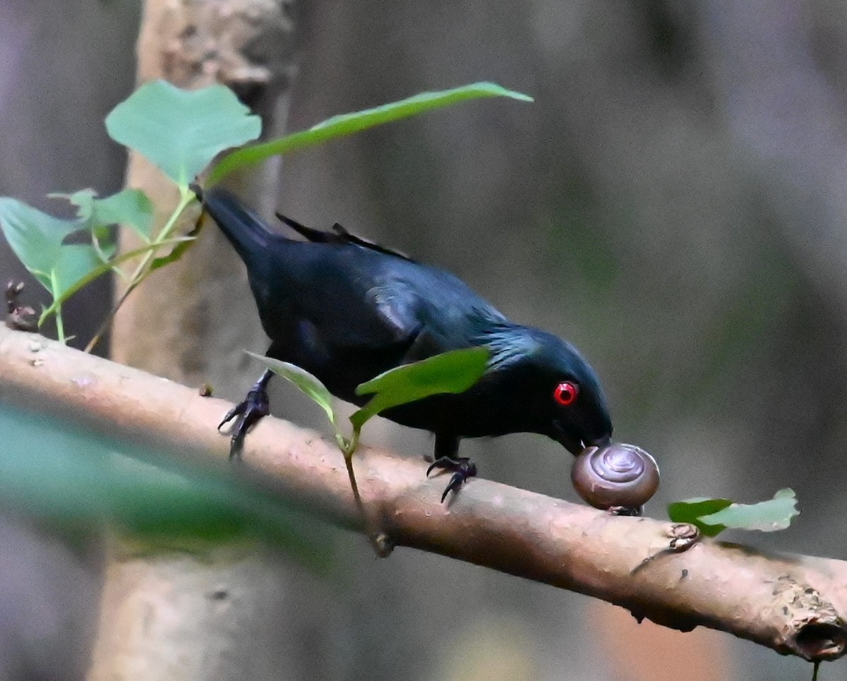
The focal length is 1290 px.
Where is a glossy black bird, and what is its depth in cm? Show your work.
Location: (403, 324)
Edge pixels: (203, 202), (610, 432)
Apparent size = sqrt((610 - 203)^2 + (432 - 202)^2) = 467 px
Real size ≈ 22.3 cm
Distance = focal length * real size / apparent size = 1290 * 22.3 / 467 = 61.6 cm
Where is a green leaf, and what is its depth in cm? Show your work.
Location: (356, 125)
Edge pixels: (211, 171), (531, 97)
Apparent size = sqrt((531 - 211)^2 + (171 - 97)^2) = 328 px
Real size ≈ 13.4 cm
Distance = focal length * real size / apparent size = 1290 * 13.4 / 328 = 52.7 cm
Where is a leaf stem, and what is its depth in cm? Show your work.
Location: (143, 264)
Edge pixels: (89, 351), (190, 190)
Apparent size = sqrt((190 - 89)^2 + (351 - 190)^2) = 190 px
Real size ≈ 9.1 cm
Distance = focal length * real size / apparent size = 1290 * 9.1 / 190 = 61.8 cm
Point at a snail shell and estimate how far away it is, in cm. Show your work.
Location: (615, 476)
Edge pixels: (571, 473), (658, 478)
Apparent size = sqrt((658 - 571)^2 + (478 - 473)^2) = 87 px
Real size ≈ 3.4 cm
Distance = focal length * real size / apparent size = 1290 * 3.4 / 87 = 50.4 cm
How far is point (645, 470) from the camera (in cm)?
50.3
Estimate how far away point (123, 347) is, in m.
0.79
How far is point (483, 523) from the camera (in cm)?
48.5
